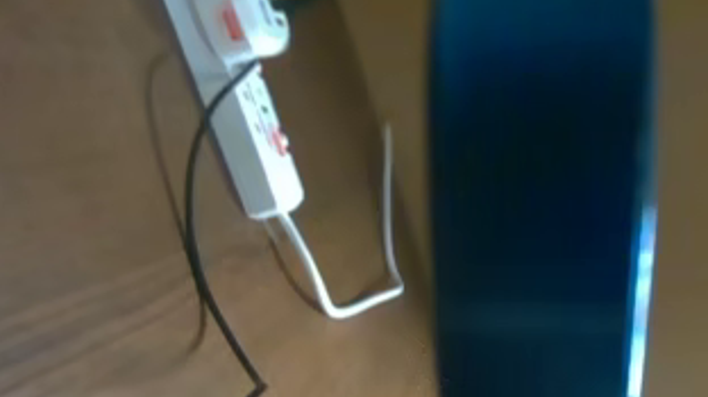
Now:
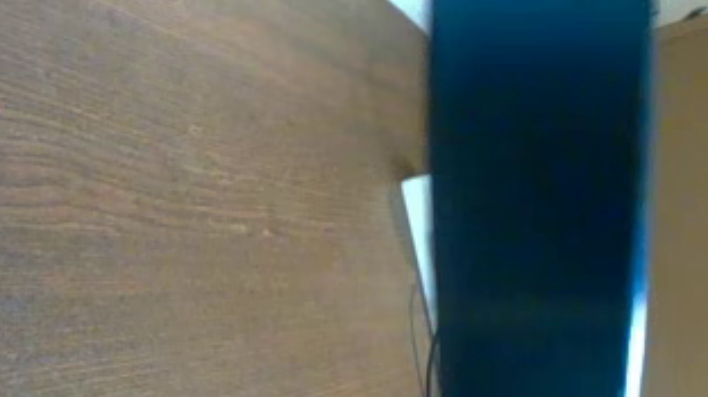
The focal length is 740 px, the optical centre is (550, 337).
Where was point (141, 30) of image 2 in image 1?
out of view
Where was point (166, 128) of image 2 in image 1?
out of view
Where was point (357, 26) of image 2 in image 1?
out of view
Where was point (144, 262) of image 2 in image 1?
out of view
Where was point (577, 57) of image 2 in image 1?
on the gripper
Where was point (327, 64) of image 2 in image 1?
out of view
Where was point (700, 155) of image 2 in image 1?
out of view
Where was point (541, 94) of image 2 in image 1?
on the gripper
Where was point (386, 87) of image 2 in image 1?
out of view
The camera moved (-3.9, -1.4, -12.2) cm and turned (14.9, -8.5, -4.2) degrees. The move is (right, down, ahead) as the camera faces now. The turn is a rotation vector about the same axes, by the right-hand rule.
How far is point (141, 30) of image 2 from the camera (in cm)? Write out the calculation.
Match in image 1: out of view, so can't triangulate
Depth ≈ 36.3 cm
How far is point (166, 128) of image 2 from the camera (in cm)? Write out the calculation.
Match in image 1: out of view, so can't triangulate
Depth ≈ 36.7 cm
